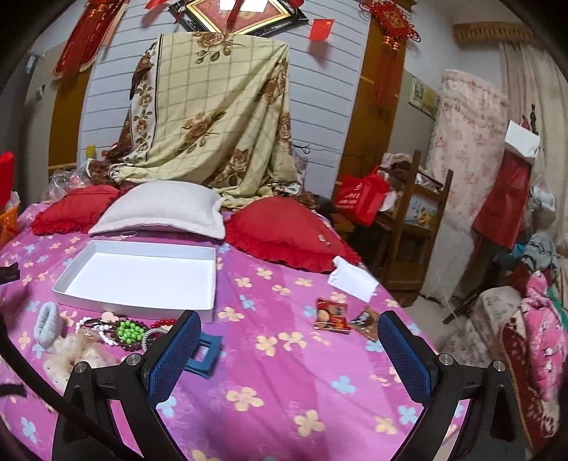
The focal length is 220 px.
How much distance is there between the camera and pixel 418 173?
1.000 meters

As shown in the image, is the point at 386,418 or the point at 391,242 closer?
the point at 386,418

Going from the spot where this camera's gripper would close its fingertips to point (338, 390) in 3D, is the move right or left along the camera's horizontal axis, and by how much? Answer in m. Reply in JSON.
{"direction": "right", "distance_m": 0.074}

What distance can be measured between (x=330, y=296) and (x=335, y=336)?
0.395 feet

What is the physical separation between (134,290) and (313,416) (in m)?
0.374

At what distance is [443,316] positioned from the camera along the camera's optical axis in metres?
1.211

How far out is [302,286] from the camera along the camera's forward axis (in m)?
0.488

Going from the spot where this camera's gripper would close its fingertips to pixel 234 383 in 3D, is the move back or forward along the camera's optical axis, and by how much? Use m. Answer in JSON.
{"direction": "forward", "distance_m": 0.118}

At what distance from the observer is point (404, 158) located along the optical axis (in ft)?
3.383

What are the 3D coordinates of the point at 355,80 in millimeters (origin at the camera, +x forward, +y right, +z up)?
(1056, 454, 1128)

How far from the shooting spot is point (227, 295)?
0.404 meters

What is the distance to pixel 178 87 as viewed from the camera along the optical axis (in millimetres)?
787

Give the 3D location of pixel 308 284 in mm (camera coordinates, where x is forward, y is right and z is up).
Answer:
(500, 51, -76)

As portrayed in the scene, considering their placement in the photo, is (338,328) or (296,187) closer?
(338,328)

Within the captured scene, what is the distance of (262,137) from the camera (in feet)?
3.312

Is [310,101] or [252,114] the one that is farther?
[310,101]

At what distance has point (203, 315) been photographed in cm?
32.2

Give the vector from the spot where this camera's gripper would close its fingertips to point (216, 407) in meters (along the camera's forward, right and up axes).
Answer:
(0.079, -0.086, -0.153)

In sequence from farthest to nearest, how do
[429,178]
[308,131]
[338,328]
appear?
[308,131], [429,178], [338,328]

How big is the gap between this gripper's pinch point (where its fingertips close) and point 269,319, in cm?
26.2

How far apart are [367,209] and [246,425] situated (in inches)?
44.95

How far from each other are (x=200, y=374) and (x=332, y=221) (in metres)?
1.132

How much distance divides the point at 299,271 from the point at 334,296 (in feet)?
0.381

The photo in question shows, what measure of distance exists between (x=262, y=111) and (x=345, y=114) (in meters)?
0.579

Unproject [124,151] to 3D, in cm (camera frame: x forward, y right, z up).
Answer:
(84.4, -86.4, 54.1)

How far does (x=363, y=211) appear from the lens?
3.689ft

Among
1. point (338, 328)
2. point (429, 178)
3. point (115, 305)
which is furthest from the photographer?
point (429, 178)
